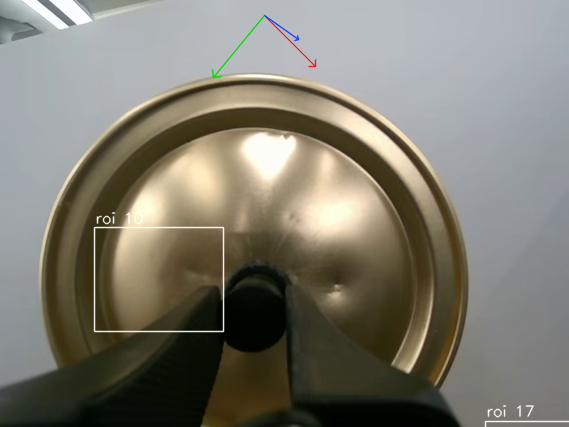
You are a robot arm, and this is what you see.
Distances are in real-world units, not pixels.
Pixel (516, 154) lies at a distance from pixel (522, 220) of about 89 millimetres.
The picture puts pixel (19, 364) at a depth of 401 millimetres.
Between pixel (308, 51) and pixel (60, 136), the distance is 285 millimetres.
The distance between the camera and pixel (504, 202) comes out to 452 millimetres.
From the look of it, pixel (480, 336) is 477 millimetres from the camera.
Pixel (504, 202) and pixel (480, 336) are 189 millimetres apart.
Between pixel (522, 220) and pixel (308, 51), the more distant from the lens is pixel (522, 220).
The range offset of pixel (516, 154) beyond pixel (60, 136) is 77 millimetres.
